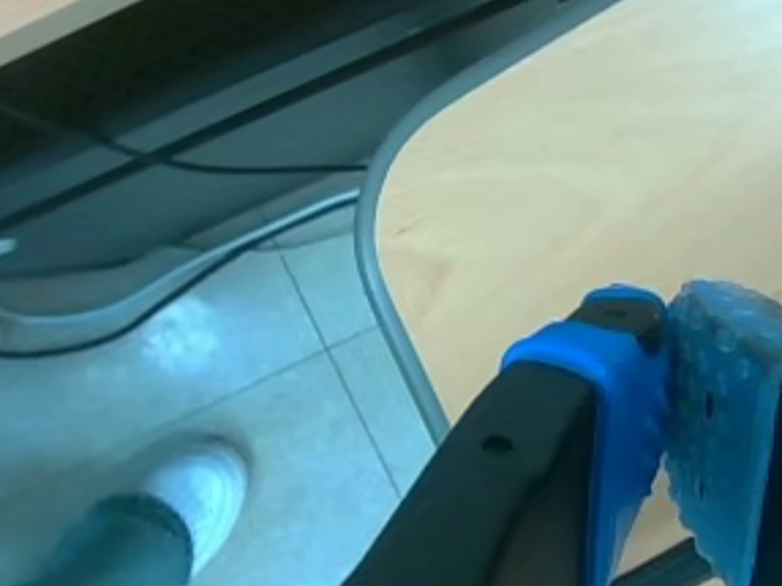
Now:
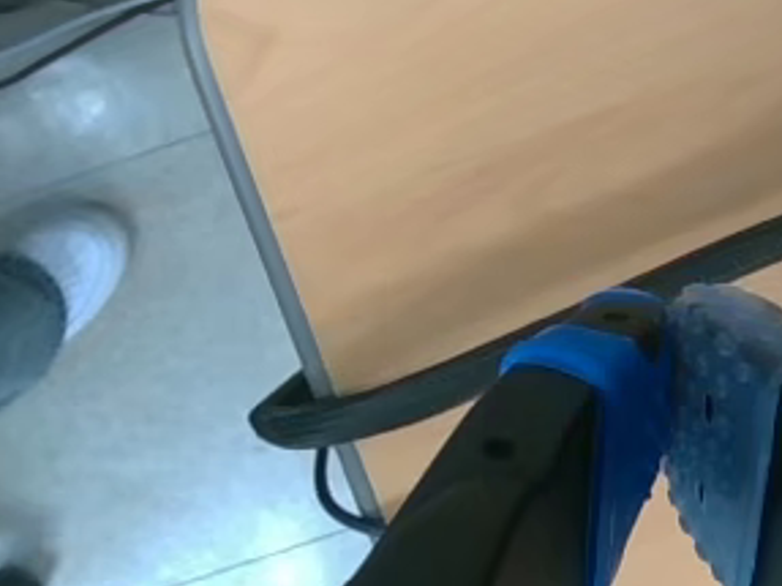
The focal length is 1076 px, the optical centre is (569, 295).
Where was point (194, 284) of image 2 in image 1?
[314, 506]
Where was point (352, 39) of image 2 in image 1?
[521, 259]
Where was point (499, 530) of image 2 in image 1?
on the gripper
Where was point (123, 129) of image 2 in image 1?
[235, 362]
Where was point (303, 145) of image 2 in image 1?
[483, 365]
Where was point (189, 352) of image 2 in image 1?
[313, 575]
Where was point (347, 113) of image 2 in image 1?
[522, 329]
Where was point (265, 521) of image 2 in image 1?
out of view
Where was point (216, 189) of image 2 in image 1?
[328, 409]
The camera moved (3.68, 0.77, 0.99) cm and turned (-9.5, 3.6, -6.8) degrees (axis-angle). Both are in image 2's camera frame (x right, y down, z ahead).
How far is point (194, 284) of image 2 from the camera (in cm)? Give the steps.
Match in image 1: (314, 506)
Lens distortion: small
Without the rotation = (314, 506) rotated by (9.5, -3.6, 6.8) degrees = (233, 292)
Disparity in x = 233 - 194 = 39 px
Pixels from centre = 233 - 569 = -336 px
Depth = (focal length × move right - pixels from centre × move ahead) / disparity = (1076 × 3.68 - (-336) × 0.99) / 39 = (3959.68 - (-332.64)) / 39 = 4292.32 / 39 = 110.1 cm
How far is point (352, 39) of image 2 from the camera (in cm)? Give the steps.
Match in image 1: (521, 259)
Lens distortion: small
Without the rotation = (521, 259) rotated by (9.5, -3.6, 6.8) degrees = (467, 68)
Disparity in x = 467 - 352 = 115 px
Pixels from centre = 467 - 569 = -102 px
Depth = (focal length × move right - pixels from centre × move ahead) / disparity = (1076 × 3.68 - (-102) × 0.99) / 115 = (3959.68 - (-100.98)) / 115 = 4060.66 / 115 = 35.3 cm
